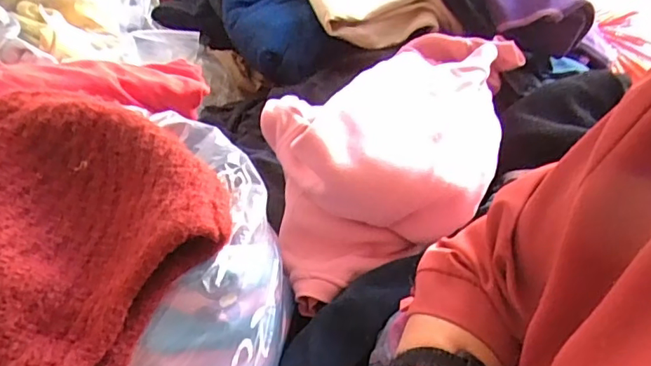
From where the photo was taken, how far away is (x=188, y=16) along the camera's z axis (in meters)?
0.857

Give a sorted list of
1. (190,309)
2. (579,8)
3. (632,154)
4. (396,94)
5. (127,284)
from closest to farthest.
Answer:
1. (632,154)
2. (127,284)
3. (190,309)
4. (396,94)
5. (579,8)

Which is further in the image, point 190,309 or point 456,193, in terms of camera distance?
point 456,193

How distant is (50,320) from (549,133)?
53.3cm

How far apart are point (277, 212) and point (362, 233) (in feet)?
0.416

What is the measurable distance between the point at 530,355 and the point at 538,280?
1.89 inches

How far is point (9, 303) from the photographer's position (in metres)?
0.359

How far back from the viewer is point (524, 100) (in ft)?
2.228

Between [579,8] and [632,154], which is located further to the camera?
[579,8]

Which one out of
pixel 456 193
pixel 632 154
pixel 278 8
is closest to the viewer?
pixel 632 154

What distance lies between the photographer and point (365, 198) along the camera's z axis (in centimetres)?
52.5

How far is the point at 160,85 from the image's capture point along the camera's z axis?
1.864 ft

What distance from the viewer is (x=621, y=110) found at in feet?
0.863

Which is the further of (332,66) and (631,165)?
(332,66)

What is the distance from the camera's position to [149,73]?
58.6cm

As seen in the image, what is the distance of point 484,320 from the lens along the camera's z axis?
1.165ft

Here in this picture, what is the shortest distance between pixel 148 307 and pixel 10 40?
0.420m

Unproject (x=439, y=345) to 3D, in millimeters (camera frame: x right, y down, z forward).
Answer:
(72, 103, 345)

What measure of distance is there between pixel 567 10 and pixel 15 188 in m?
0.638

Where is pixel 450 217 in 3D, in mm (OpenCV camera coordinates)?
(126, 34, 548)

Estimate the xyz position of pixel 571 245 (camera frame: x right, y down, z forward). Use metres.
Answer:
(0.129, 0.033, 0.286)

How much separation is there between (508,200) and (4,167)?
1.228ft

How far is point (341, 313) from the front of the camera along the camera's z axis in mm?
537
